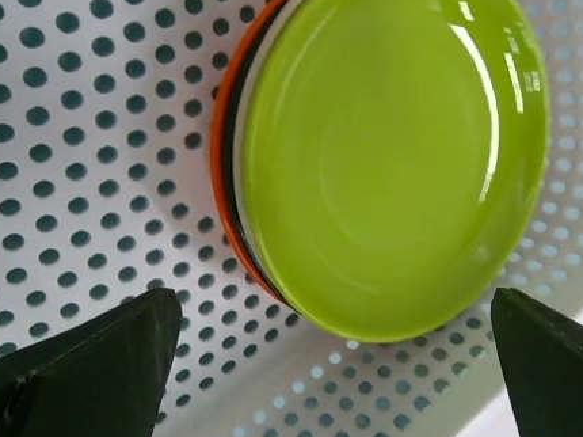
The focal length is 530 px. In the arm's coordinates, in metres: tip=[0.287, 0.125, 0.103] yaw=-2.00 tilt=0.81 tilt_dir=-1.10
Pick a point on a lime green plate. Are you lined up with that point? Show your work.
Lime green plate: pixel (396, 128)
Going straight down, the gripper lands at: (266, 258)
Error right in the picture ≈ 0.062 m
Error up in the picture ≈ 0.040 m
Picture right, in the arm's axes = (cos(yaw), sin(yaw)) = (cos(-2.00), sin(-2.00)) = (-0.416, -0.909)
Picture up, in the arm's axes = (-sin(yaw), cos(yaw)) = (0.909, -0.416)
Move = error right × picture right + error up × picture up = 0.062 × (-0.416, -0.909) + 0.040 × (0.909, -0.416) = (0.011, -0.073) m
Goal = tip + move = (0.287, 0.125) + (0.011, -0.073) = (0.298, 0.052) m
Length of the move = √(0.011² + (-0.073)²) = 0.074 m
Lined up (within 0.02 m)? 0.074 ≥ 0.02, so no
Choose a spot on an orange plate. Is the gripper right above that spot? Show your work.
Orange plate: pixel (224, 97)
Going straight down, the gripper lands at: (266, 258)
Error right in the picture ≈ -0.005 m
Error up in the picture ≈ 0.054 m
Picture right, in the arm's axes = (cos(yaw), sin(yaw)) = (cos(-2.00), sin(-2.00)) = (-0.416, -0.909)
Picture up, in the arm's axes = (-sin(yaw), cos(yaw)) = (0.909, -0.416)
Move = error right × picture right + error up × picture up = -0.005 × (-0.416, -0.909) + 0.054 × (0.909, -0.416) = (0.051, -0.018) m
Goal = tip + move = (0.287, 0.125) + (0.051, -0.018) = (0.338, 0.107) m
Length of the move = √(0.051² + (-0.018)²) = 0.054 m
Lined up (within 0.02 m)? 0.054 ≥ 0.02, so no
